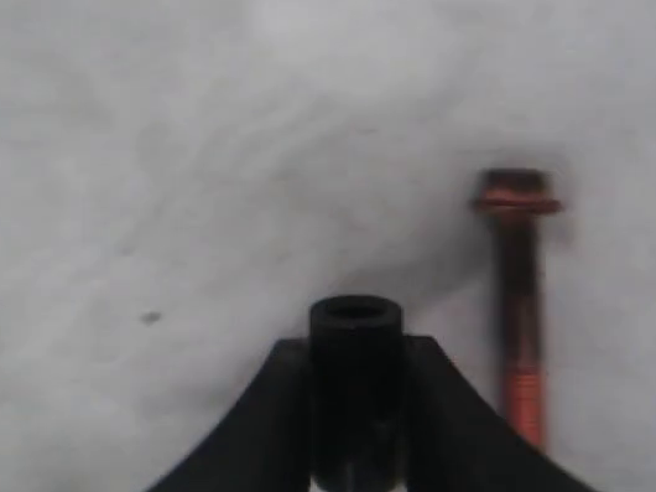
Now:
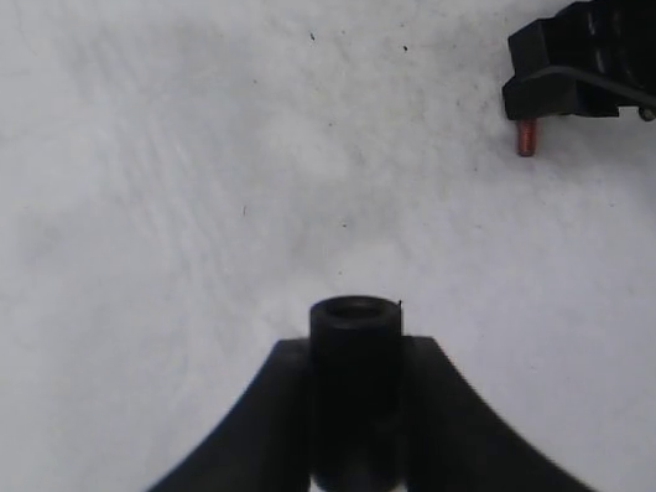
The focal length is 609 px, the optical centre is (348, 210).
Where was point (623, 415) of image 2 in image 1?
out of view
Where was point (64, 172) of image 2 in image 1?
out of view
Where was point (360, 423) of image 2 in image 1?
moved
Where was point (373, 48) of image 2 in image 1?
[187, 296]
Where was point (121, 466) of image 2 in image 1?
out of view
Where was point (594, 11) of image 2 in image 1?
moved
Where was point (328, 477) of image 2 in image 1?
on the gripper
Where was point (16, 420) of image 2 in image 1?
out of view
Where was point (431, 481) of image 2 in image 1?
on the gripper
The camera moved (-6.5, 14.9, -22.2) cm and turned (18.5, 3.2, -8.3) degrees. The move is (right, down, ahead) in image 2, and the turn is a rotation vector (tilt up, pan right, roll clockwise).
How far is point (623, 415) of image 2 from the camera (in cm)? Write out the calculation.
Match in image 1: out of view, so can't triangulate
Depth ≈ 33.3 cm
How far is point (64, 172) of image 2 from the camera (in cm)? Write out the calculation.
Match in image 1: out of view, so can't triangulate
Depth ≈ 28.9 cm
